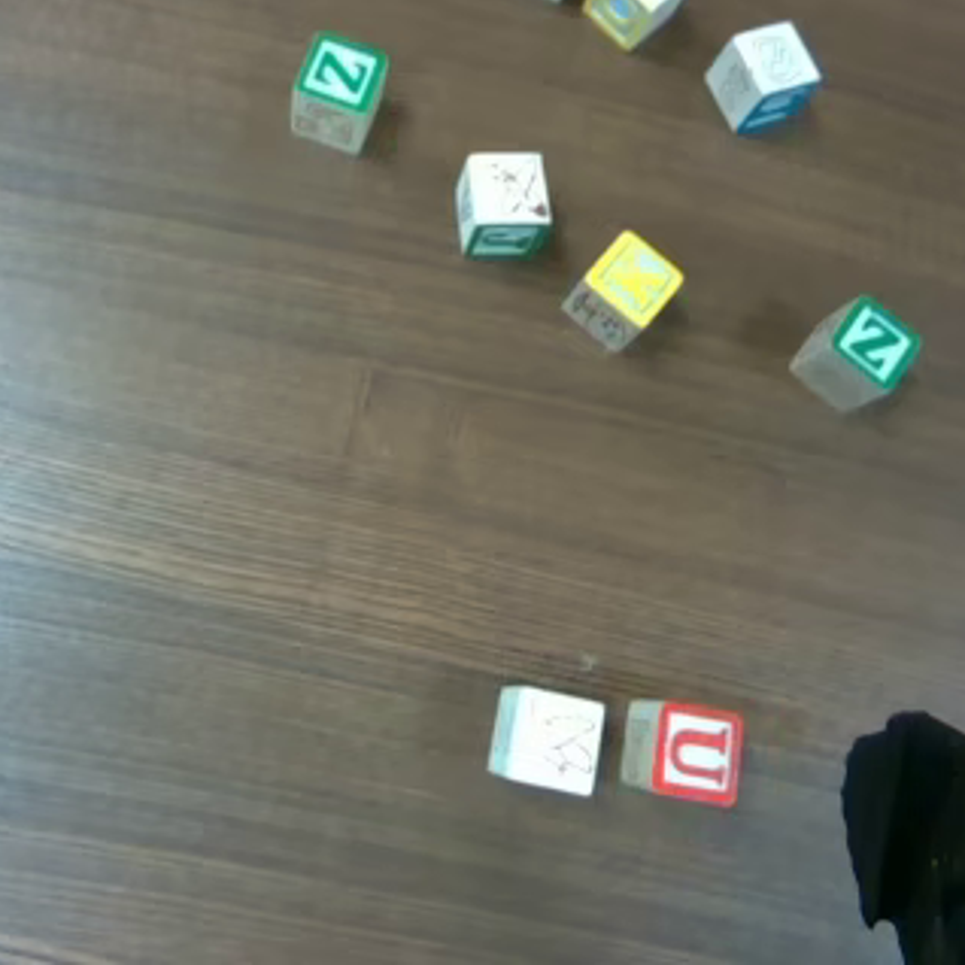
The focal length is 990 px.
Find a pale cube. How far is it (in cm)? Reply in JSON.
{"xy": [550, 723], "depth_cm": 32.8}
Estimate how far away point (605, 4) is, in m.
0.431
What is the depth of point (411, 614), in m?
0.360
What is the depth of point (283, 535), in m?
0.362
